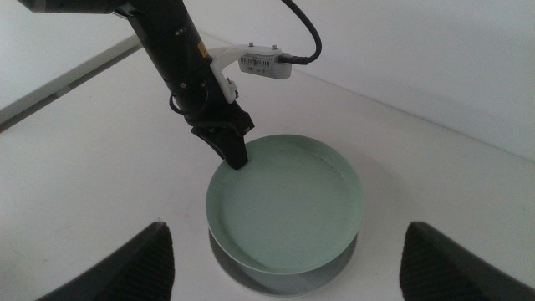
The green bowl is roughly 19 cm across.
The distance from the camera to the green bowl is 47 cm.
